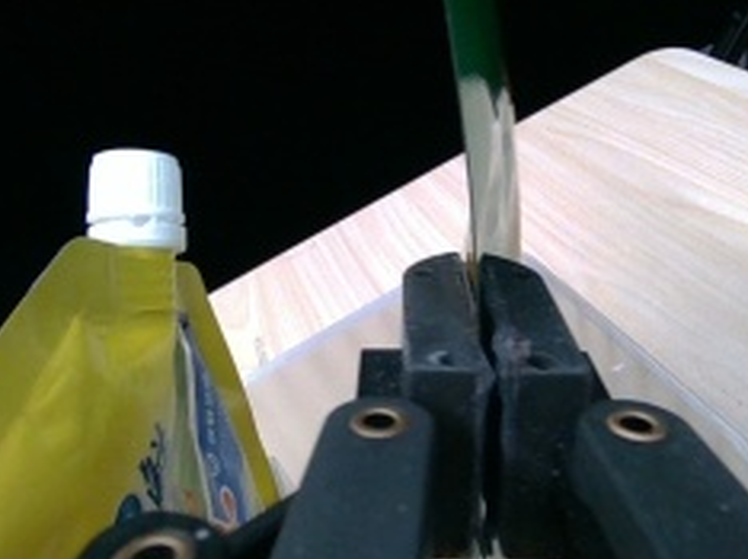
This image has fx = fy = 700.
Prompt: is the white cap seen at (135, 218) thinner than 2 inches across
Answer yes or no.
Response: Yes.

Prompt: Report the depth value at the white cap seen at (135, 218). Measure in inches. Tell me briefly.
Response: The camera sees the white cap seen at (135, 218) at a depth of 5.9 inches.

